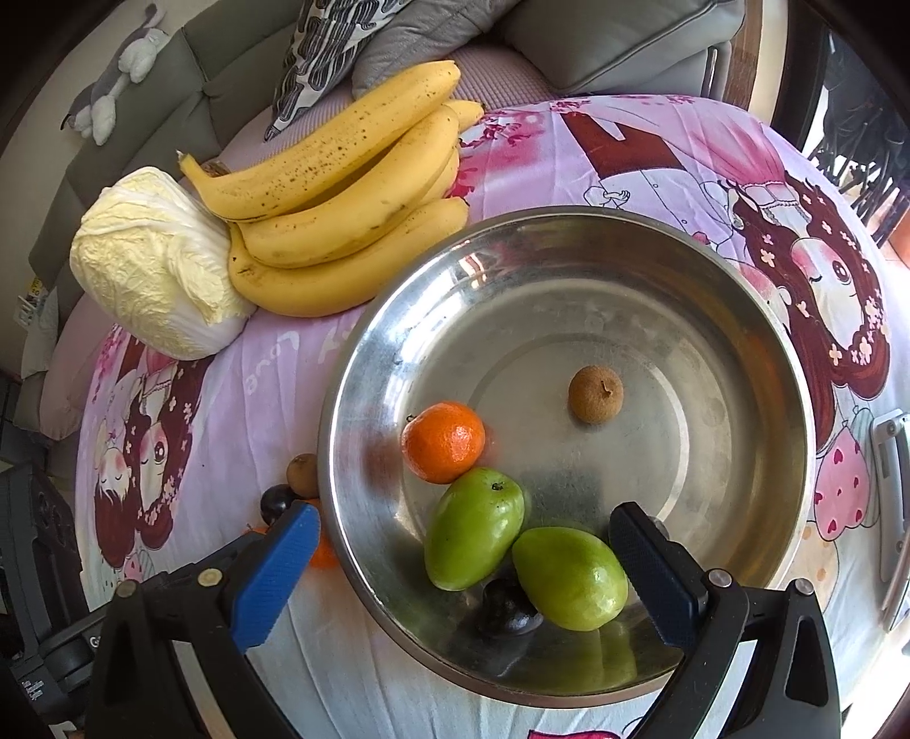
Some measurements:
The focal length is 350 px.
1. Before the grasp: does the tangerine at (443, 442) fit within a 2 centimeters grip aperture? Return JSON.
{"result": false}
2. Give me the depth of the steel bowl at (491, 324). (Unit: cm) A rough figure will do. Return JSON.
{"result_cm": 19}
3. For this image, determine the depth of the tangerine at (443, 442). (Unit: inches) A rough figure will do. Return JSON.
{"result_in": 6}
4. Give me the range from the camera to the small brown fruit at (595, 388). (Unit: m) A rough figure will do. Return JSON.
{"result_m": 0.14}
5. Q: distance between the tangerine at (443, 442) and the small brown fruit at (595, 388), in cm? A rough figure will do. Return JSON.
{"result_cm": 7}
